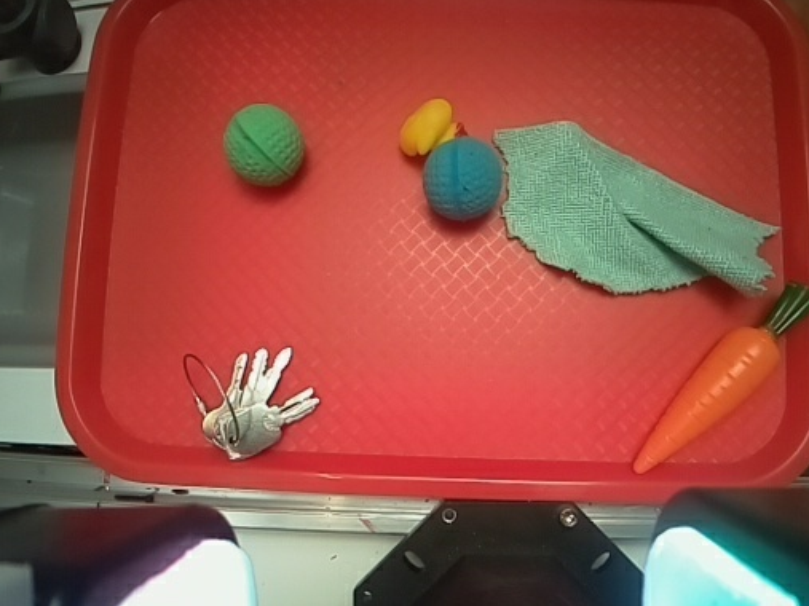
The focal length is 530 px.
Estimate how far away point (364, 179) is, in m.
0.298
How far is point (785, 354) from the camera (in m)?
0.279
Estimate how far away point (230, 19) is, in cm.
30.7
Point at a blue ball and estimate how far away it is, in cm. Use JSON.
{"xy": [465, 166], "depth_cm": 26.0}
